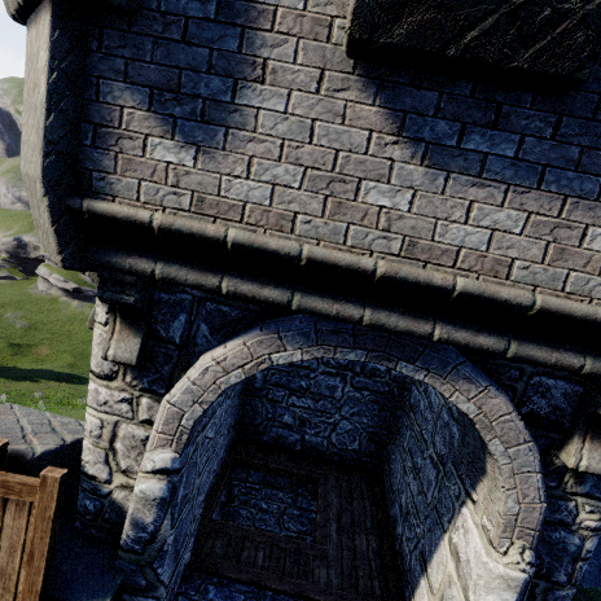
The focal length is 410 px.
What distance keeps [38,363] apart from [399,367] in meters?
42.6

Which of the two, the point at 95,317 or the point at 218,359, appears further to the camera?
the point at 95,317

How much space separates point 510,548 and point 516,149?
319cm

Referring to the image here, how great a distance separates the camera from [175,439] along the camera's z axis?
141 inches

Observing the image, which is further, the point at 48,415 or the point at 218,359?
the point at 48,415

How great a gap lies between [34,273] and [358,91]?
65.6m

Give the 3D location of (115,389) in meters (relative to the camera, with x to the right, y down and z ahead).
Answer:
(-1.72, 0.83, 3.80)

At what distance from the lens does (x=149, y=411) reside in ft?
12.5

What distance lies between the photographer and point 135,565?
12.6 feet

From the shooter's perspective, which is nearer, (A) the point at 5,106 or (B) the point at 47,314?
(B) the point at 47,314

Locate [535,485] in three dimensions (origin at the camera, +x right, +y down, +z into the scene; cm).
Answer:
(190, 149, 338)

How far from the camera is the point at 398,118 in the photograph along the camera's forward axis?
106 inches

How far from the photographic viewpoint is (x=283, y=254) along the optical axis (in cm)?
287

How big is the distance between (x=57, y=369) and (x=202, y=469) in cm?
3773

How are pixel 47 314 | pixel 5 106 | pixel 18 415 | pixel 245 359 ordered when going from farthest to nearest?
pixel 5 106 > pixel 47 314 > pixel 18 415 > pixel 245 359

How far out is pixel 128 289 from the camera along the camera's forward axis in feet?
10.5

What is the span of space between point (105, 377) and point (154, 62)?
8.70 feet

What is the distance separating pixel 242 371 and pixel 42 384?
3568 centimetres

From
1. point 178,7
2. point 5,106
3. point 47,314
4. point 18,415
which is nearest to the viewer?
point 178,7

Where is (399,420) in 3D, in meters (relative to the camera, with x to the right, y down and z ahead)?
(1.81, 2.20, 7.62)

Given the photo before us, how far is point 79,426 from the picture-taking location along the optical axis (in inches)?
188

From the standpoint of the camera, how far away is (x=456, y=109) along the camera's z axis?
2646mm

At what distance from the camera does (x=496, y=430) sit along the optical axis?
3.31m
